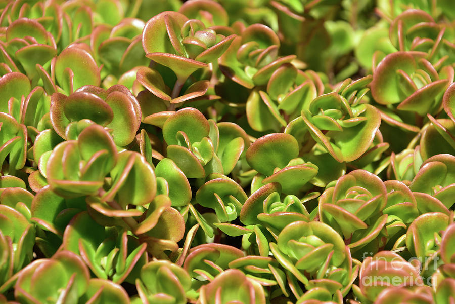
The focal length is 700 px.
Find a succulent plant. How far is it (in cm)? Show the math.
Position in the image: (356, 208)
Edge pixels: (346, 175), (365, 244)
Size in the image = √((365 − 346)² + (244 − 175)²) = 72 px
Physical size ≈ 3.0 cm
Depth = focal length × physical size / size in the image = 700 × 3.0 / 72 = 29.2 cm
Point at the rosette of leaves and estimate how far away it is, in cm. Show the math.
Position in the image: (266, 217)
Edge pixels: (231, 235), (318, 193)
Size in the image = √((318 − 231)² + (235 − 193)²) = 97 px
Physical size ≈ 4.1 cm
Depth = focal length × physical size / size in the image = 700 × 4.1 / 97 = 29.6 cm
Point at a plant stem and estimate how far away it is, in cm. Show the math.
Position in the image: (177, 92)
Edge pixels: (170, 110), (181, 77)
Size in the image = √((181 − 170)² + (110 − 77)²) = 35 px
Physical size ≈ 1.6 cm
Depth = focal length × physical size / size in the image = 700 × 1.6 / 35 = 32.0 cm
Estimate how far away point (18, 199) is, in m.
0.296
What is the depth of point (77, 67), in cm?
32.5
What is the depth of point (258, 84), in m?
0.347
